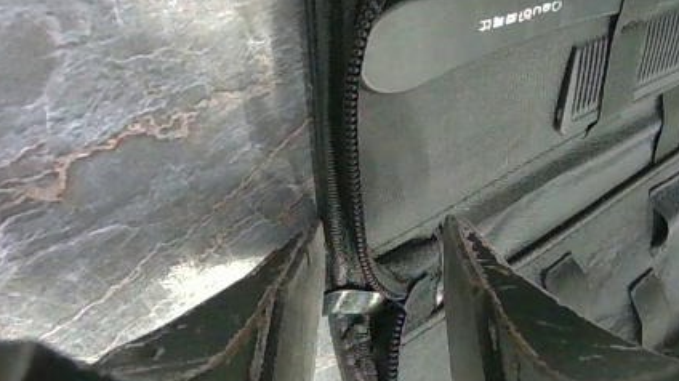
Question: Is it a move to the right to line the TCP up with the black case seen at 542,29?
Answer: Yes

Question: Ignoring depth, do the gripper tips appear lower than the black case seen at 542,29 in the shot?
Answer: Yes.

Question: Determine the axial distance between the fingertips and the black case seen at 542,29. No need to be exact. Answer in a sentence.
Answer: Looking down the gripper's axis, the fingertips are behind the black case seen at 542,29 by 4cm.

